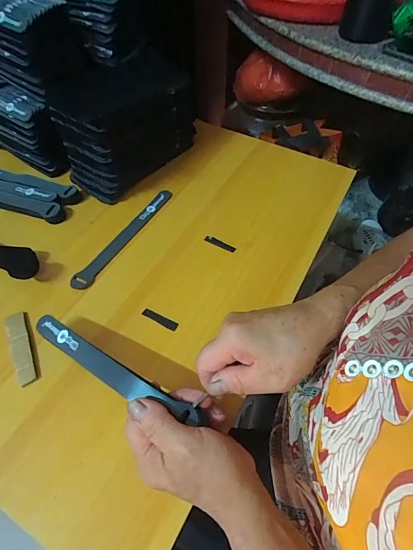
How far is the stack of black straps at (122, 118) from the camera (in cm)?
47.1
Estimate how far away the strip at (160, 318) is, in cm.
36.6
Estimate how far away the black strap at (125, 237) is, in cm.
43.1
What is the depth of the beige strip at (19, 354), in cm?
34.0
